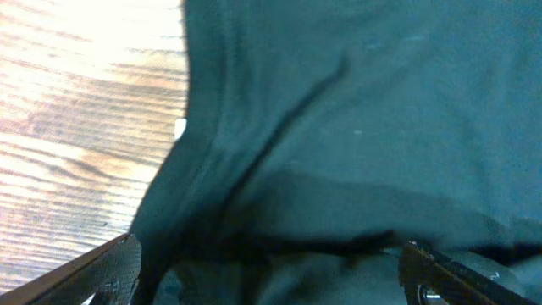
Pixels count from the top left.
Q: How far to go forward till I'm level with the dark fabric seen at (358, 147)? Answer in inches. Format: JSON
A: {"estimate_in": 4.3}
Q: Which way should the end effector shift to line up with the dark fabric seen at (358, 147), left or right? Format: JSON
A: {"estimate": "right"}
